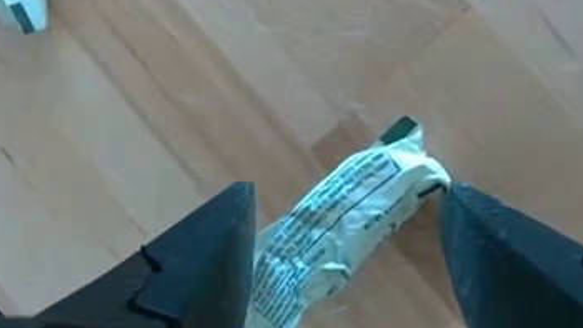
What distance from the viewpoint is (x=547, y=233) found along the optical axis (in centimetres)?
7.9

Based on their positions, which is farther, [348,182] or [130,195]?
[130,195]

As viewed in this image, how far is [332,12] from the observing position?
10.6 cm

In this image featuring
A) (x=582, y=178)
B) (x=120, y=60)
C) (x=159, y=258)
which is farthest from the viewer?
(x=120, y=60)

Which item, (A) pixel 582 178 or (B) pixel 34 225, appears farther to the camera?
(B) pixel 34 225

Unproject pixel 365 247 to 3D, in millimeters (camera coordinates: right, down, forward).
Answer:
(14, 16, 107)

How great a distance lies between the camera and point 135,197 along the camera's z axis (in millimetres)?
129

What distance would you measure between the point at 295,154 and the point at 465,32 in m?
0.04

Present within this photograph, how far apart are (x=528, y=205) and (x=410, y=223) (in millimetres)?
23

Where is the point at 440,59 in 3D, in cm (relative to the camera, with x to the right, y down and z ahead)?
(2.8, -2.0, 10.2)

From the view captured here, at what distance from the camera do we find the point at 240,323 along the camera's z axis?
0.10 m

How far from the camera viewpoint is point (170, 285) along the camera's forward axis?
0.224 ft

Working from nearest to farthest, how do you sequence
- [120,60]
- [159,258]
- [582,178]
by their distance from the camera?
1. [159,258]
2. [582,178]
3. [120,60]

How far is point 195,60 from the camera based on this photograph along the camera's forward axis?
0.12 m

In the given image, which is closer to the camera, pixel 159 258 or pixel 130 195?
pixel 159 258

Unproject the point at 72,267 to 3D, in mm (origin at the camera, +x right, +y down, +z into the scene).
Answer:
(-54, 25, 139)

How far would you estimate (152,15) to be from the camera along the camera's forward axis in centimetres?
11.7

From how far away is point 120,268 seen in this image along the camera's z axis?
2.87 inches

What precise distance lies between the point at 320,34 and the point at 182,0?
0.102 feet

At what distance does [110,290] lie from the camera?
6.7 cm

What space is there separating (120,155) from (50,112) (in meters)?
0.02

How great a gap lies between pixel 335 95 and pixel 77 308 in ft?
0.21
